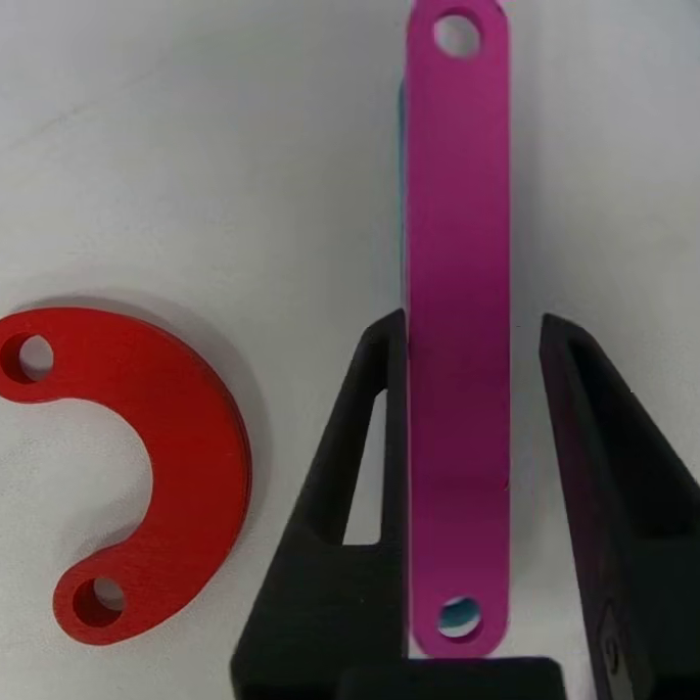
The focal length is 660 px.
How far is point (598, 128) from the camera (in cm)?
14.6
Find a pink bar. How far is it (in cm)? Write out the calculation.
Position in the image: (459, 110)
Opposite edges: (409, 329), (509, 329)
Span in pixels = 509 - 409 = 100 px
Actual span ≈ 1.9 cm
Depth = focal length × actual span / span in pixels = 660 × 1.9 / 100 = 12.5 cm
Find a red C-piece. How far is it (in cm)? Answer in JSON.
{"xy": [128, 369], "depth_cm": 13.2}
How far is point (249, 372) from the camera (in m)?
0.141
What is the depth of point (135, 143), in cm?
13.7
